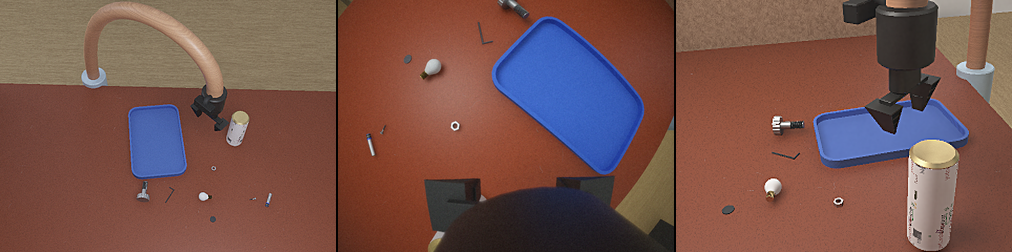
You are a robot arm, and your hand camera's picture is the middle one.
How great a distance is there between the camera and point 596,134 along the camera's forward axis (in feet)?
0.814

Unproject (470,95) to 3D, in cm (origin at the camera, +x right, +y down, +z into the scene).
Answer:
(-5.6, -4.7, 25.0)

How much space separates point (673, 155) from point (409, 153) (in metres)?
2.336

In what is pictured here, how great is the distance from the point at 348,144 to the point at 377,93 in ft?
0.482

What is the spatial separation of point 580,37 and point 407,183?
40.7 cm

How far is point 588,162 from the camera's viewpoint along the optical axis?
234 mm

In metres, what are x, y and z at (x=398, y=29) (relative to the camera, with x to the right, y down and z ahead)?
(-0.233, -0.207, 0.250)

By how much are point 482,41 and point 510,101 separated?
4.52 inches

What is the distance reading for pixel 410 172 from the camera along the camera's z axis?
0.246 metres

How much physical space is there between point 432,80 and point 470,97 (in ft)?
0.252

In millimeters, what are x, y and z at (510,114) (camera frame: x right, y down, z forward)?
(6, -17, 250)

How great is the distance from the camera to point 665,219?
1.137m

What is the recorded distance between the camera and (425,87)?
0.816 feet

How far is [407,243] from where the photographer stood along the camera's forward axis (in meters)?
0.242

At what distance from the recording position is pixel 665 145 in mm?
1150

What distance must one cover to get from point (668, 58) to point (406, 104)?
2.117 ft

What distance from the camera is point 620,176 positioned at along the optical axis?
25.1cm

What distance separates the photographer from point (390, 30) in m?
0.250
